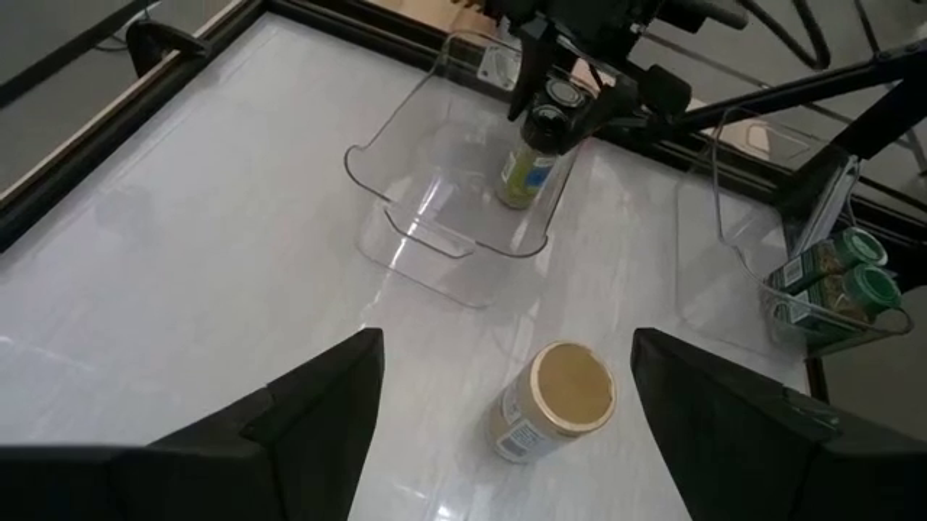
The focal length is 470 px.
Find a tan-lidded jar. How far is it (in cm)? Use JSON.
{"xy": [555, 404], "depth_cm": 28.8}
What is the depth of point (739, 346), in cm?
48.7
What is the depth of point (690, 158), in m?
0.62
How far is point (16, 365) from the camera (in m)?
0.33
